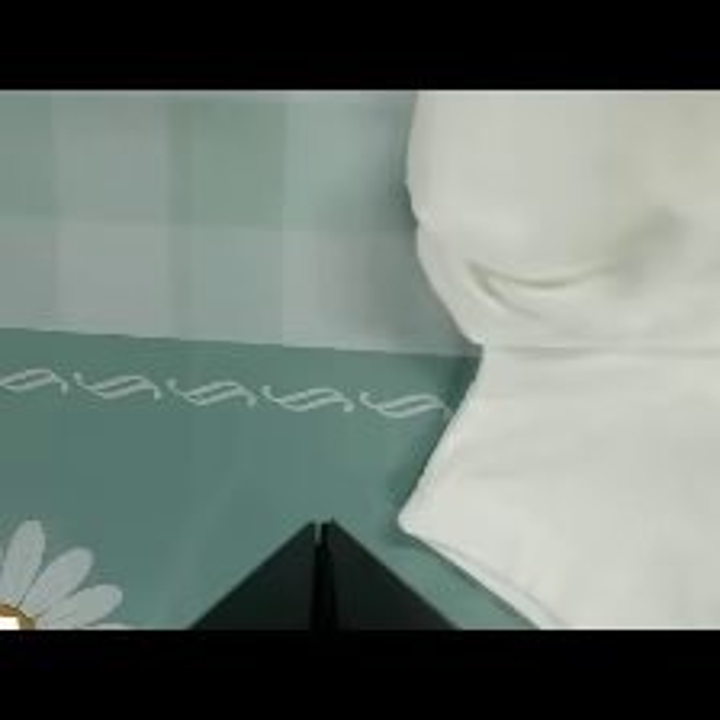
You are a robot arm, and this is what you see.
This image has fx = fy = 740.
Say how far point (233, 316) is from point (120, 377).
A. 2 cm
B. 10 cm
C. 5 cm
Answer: C
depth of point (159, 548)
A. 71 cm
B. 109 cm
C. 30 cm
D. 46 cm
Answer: C
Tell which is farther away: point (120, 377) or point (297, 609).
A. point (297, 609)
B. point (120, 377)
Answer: B
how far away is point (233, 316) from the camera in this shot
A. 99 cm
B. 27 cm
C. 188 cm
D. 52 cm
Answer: B
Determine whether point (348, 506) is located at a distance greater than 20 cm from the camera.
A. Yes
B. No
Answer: A
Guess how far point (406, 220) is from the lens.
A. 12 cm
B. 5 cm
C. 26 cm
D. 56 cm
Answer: C
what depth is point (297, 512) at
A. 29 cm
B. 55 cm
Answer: A
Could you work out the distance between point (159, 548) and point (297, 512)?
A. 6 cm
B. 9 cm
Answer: A
